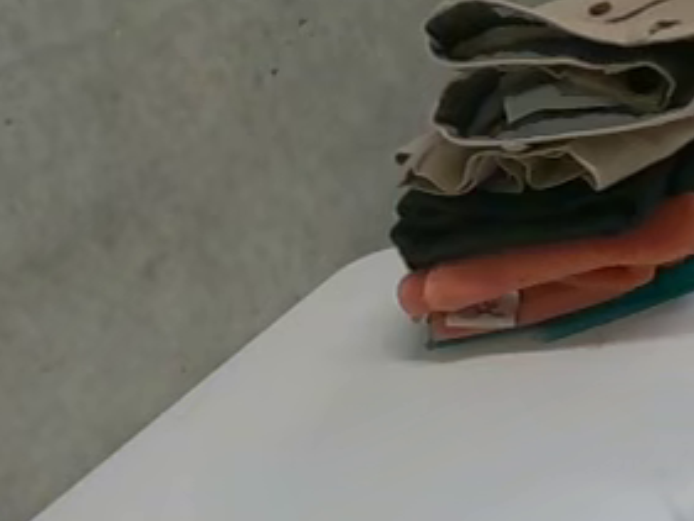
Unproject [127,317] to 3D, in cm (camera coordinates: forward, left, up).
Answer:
(83.2, 17.5, -4.4)

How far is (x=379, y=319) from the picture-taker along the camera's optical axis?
0.82 meters

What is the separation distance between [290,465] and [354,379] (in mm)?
105

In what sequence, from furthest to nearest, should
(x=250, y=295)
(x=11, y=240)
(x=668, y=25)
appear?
(x=250, y=295) > (x=11, y=240) > (x=668, y=25)

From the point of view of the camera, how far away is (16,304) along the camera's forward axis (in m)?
0.76

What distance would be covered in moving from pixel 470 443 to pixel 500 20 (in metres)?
0.25

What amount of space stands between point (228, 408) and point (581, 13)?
0.41 m

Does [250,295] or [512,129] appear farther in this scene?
[250,295]

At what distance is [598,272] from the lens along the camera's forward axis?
24.57 inches

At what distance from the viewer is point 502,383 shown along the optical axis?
61.8cm

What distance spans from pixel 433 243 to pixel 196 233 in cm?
31.1

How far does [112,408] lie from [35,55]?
0.934 feet

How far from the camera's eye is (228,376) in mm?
857

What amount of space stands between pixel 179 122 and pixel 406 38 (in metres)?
0.37

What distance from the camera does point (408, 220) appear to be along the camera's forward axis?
0.65 m

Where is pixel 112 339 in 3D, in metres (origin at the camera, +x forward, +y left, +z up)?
(0.821, 0.183, -0.061)

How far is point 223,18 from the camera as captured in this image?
94.0cm

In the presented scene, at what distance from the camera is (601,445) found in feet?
1.67

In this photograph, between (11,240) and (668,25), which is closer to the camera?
(668,25)

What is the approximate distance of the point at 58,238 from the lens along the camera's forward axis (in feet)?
2.60

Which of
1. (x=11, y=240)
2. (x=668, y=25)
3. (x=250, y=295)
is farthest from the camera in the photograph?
(x=250, y=295)

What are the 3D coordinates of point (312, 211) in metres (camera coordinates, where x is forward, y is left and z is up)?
(1.002, 0.032, 0.051)

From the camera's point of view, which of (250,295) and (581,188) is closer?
(581,188)
